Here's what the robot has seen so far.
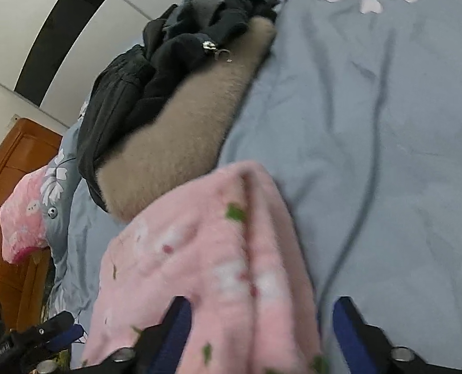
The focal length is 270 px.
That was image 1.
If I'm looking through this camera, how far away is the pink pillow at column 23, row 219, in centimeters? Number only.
70.5

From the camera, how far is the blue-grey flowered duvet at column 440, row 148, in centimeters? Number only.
14.5

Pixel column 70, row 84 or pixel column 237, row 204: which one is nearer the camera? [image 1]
pixel column 237, row 204

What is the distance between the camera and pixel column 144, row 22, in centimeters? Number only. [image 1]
133.9

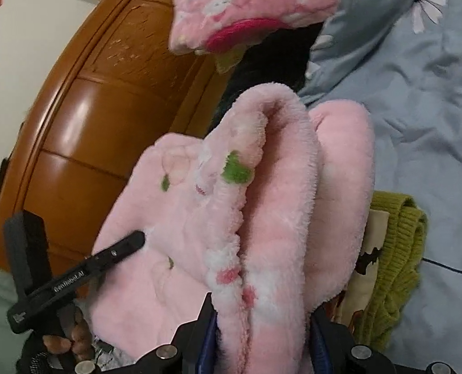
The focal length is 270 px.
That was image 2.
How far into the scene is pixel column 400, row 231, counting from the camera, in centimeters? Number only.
19.5

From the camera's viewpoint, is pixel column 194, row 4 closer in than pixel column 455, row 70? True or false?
False

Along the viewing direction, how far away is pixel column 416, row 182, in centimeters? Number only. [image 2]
23.0

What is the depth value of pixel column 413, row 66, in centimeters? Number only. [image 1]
17.9

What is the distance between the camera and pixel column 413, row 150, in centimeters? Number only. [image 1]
16.0

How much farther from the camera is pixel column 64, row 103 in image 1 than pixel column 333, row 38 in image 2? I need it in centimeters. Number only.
132.8

